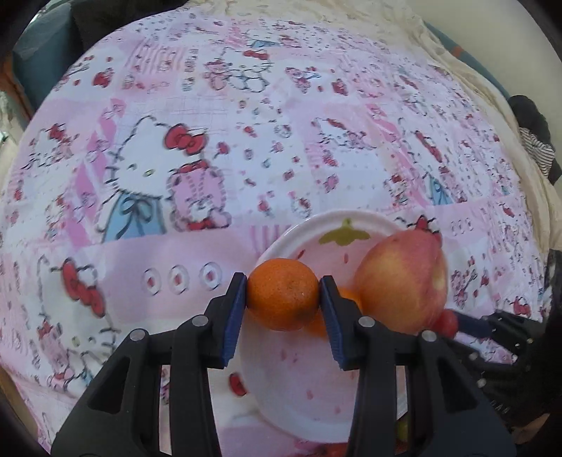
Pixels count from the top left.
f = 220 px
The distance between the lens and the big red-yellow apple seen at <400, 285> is 11.7 centimetres.
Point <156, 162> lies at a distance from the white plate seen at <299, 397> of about 22.1 centimetres.
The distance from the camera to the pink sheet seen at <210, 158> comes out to 16.7 centimetres.
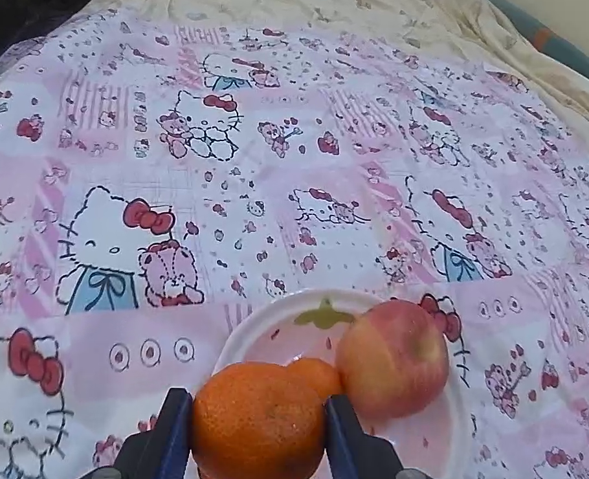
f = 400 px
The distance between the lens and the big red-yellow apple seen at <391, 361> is 23.4 centimetres.
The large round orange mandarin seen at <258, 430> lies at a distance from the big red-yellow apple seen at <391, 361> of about 15.8 centimetres.
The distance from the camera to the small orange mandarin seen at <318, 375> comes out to 24.4 centimetres.
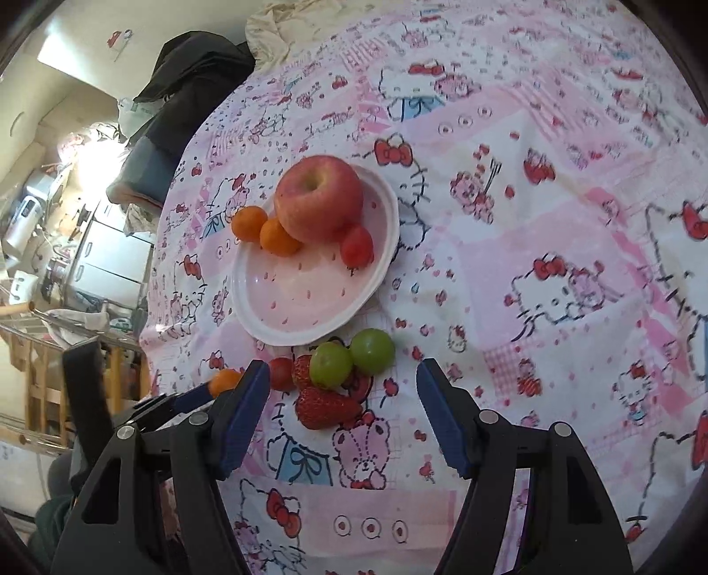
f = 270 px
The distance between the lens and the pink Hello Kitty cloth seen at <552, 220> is 14.3 centimetres.
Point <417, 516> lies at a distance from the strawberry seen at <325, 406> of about 10.2 centimetres.
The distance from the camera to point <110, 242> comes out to 184.0 centimetres.
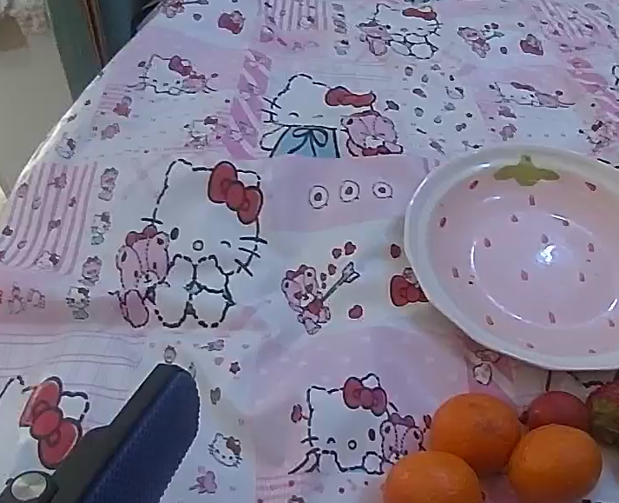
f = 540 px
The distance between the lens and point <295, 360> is 28.7 centimetres.
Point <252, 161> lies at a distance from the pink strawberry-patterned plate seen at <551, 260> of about 22.3 centimetres.
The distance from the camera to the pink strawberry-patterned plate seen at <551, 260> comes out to 33.8 centimetres.
